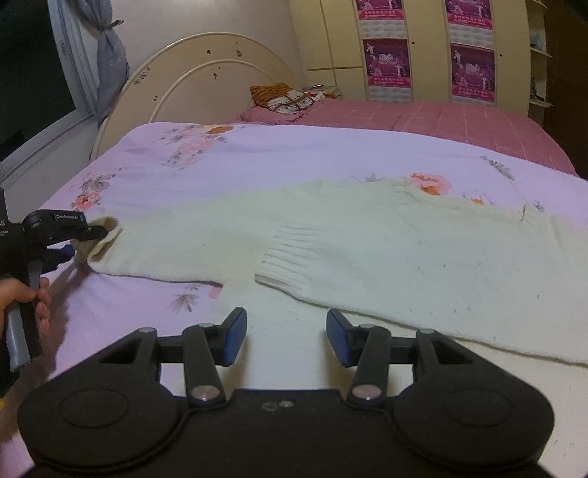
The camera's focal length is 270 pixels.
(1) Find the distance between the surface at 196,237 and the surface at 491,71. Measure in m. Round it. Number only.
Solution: 2.54
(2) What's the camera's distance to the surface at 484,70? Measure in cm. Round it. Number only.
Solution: 144
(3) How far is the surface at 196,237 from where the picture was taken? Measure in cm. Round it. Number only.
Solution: 29
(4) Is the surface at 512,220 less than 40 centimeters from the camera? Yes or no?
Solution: Yes.
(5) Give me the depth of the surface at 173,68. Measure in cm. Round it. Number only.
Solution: 111
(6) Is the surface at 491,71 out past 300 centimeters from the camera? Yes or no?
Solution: No.
